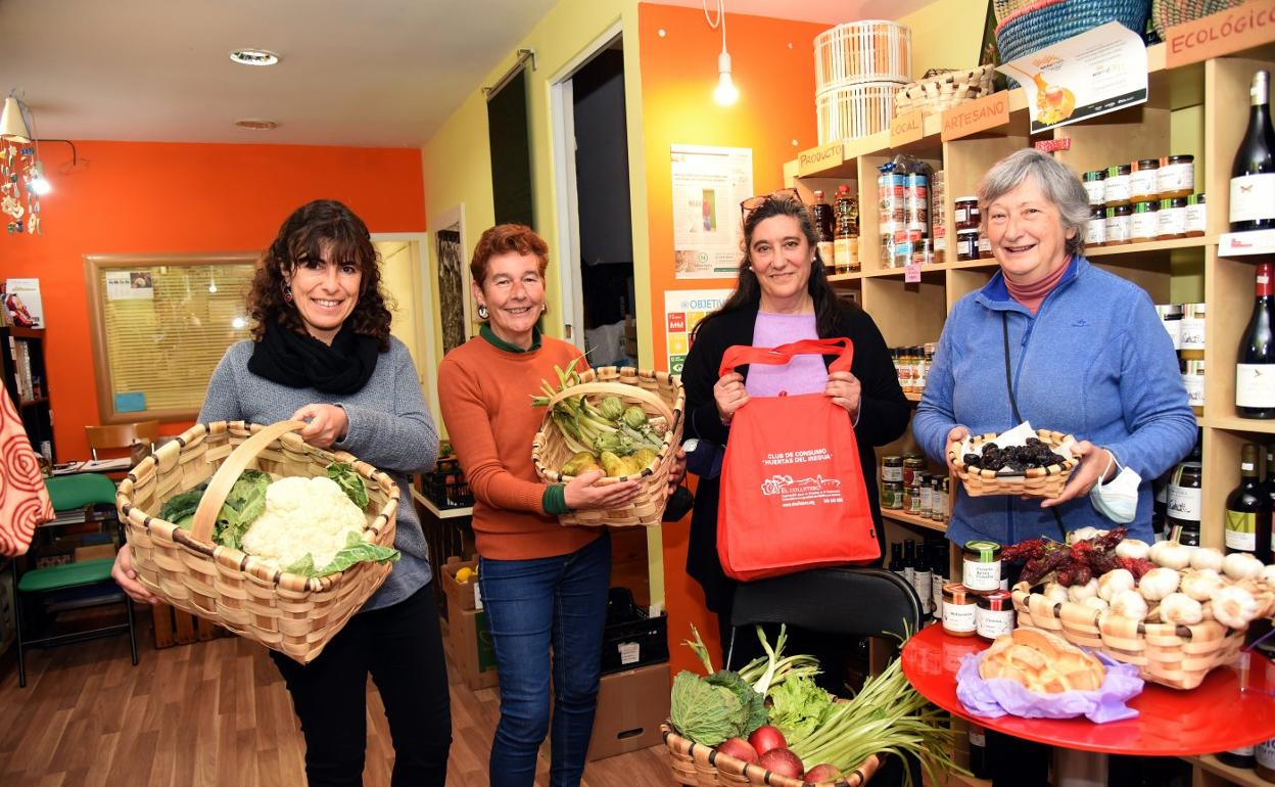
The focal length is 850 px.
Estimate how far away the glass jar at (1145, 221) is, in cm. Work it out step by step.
Opposite edges: (1143, 201), (1143, 241)
Actual span ≈ 9.4 cm
Span in the image = 241 - 201 = 40 px
Depth = focal length × actual span / span in the image = 850 × 9.4 / 40 = 199.8 cm
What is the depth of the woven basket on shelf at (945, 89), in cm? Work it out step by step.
Opposite edges: (894, 100), (995, 80)
Actual span ≈ 31.2 cm
Span in the image = √((995 - 894)² + (100 - 80)²) = 103 px
Depth = focal length × actual span / span in the image = 850 × 31.2 / 103 = 257.5 cm
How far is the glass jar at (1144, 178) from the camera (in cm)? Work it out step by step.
Opposite edges: (1145, 159), (1145, 201)
Actual span ≈ 9.9 cm
Span in the image = 201 - 159 = 42 px
Depth = focal length × actual span / span in the image = 850 × 9.9 / 42 = 200.4 cm
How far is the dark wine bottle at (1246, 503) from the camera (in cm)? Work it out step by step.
Opposite edges: (1249, 443), (1249, 554)
Actual span ≈ 24.6 cm
Span in the image = 554 - 443 = 111 px
Depth = focal length × actual span / span in the image = 850 × 24.6 / 111 = 188.4 cm
